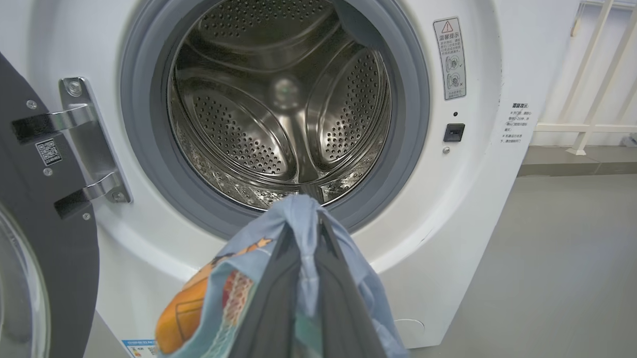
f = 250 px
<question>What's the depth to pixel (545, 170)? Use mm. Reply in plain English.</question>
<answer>1262 millimetres from the camera.</answer>
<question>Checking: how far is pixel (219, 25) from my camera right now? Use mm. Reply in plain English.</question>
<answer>I'd say 475 millimetres.</answer>
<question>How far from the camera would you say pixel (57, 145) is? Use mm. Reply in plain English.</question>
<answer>It's 210 millimetres away.</answer>
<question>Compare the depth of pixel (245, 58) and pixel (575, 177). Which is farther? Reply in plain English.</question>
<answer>I'd go with pixel (575, 177).</answer>
